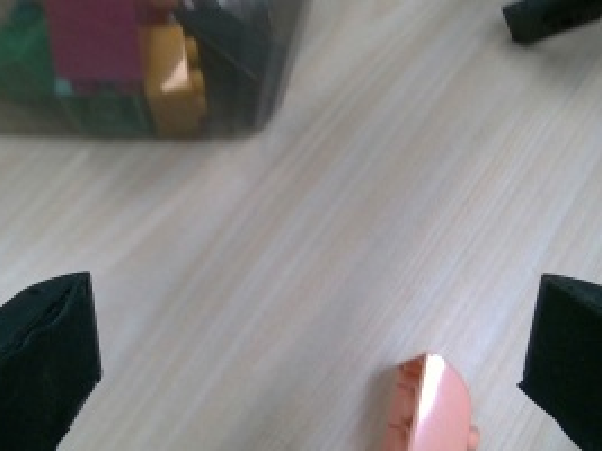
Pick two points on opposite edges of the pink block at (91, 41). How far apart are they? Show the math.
True size ≈ 2.9 cm
Edges: (50, 41), (138, 41)
Apparent size = 138 − 50 = 88 px
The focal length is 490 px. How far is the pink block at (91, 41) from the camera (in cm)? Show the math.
Depth = focal length × true size ÷ apparent size = 490 × 2.9 ÷ 88 = 16.1 cm
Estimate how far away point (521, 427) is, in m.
0.195
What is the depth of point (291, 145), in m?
0.232
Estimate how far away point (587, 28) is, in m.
0.267
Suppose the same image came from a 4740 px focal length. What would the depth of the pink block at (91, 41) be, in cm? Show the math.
Depth = focal length × true size ÷ apparent size = 4740 × 2.9 ÷ 88 = 156.2 cm
